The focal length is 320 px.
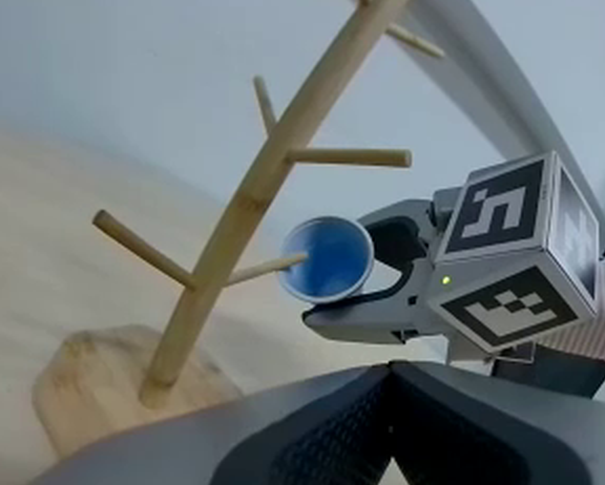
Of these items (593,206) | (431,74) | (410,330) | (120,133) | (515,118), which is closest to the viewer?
(410,330)

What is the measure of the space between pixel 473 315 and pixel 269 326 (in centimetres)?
31.5

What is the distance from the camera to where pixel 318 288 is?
24.1 cm

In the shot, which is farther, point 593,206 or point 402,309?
point 593,206

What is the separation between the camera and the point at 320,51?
0.67 metres

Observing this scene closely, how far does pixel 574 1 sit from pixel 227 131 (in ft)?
3.68

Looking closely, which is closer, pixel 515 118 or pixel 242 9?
pixel 242 9

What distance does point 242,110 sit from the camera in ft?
2.28

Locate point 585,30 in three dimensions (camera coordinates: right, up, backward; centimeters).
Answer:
(90.1, 70.1, -62.7)

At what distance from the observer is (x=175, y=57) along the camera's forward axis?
61.1cm

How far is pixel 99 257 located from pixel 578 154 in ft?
4.43

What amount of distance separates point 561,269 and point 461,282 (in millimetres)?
45

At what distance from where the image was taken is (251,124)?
713mm

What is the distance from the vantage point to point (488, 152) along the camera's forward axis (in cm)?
90.2

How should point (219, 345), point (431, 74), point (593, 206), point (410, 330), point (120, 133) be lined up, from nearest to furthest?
point (410, 330)
point (219, 345)
point (120, 133)
point (431, 74)
point (593, 206)

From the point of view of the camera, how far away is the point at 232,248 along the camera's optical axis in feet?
0.61

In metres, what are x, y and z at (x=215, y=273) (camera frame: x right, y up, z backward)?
(-0.051, -0.018, -0.190)

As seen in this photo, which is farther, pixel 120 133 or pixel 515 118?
pixel 515 118

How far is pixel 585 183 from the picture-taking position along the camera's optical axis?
938 mm

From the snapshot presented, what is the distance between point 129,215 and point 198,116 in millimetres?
312

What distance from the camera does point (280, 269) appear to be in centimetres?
23.6

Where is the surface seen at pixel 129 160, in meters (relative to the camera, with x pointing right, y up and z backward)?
(-0.378, 0.164, -0.663)

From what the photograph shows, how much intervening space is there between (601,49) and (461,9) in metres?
0.70
